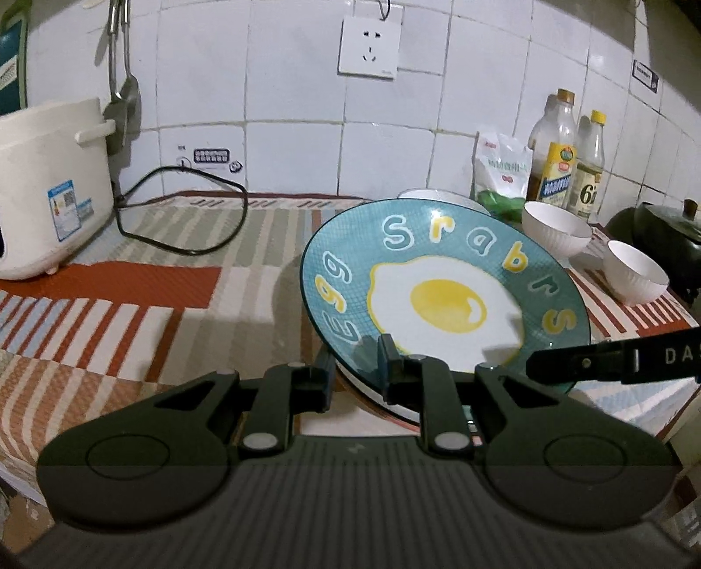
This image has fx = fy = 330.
distance from camera to the bottles @ <552, 149>: 45.7 centimeters.
distance from camera to the striped cloth @ <175, 280>: 31.3 centimeters.
distance from camera to the spot at pixel <375, 308>: 20.7 centimeters.
distance from camera to the spot at pixel <292, 56>: 40.1 centimeters.
distance from camera to the spot at pixel <495, 308>: 21.7 centimeters.
